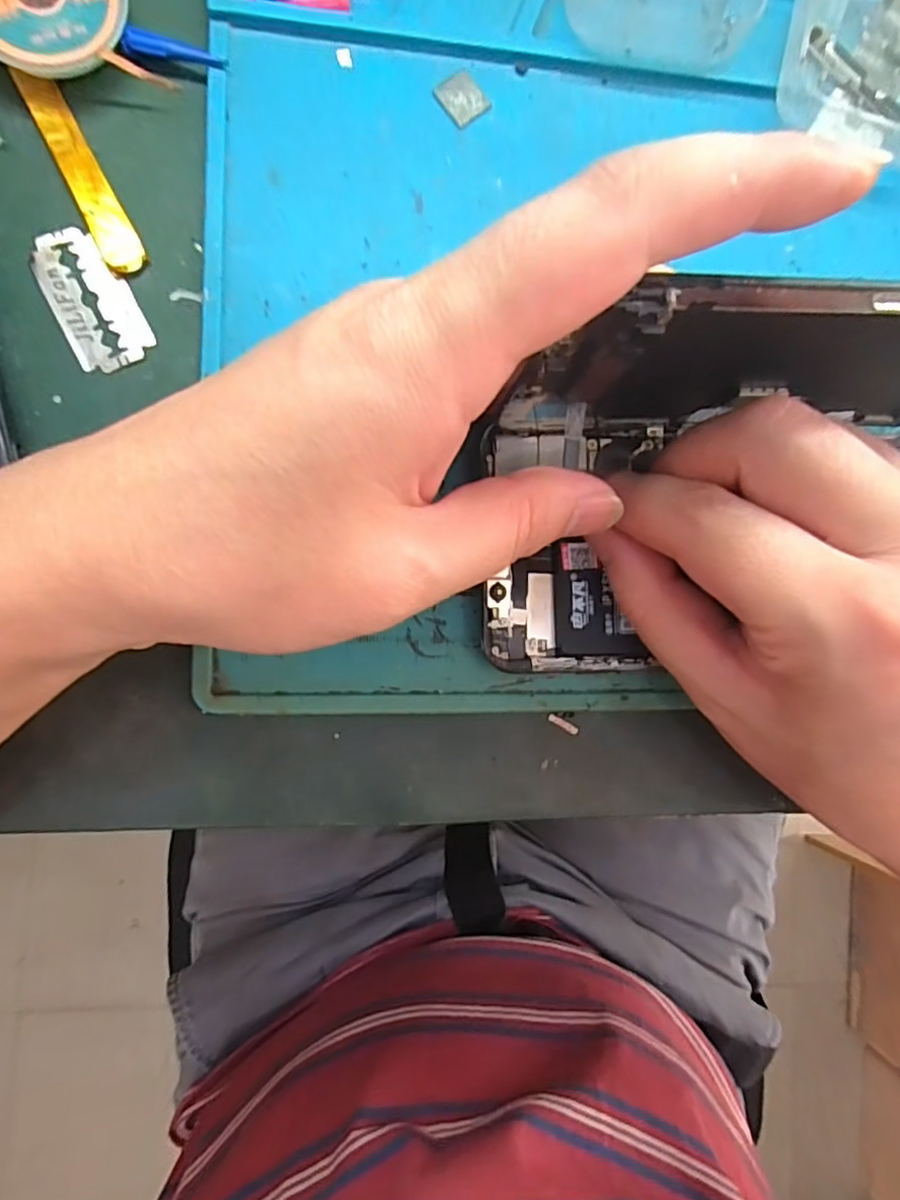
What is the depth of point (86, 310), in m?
0.173
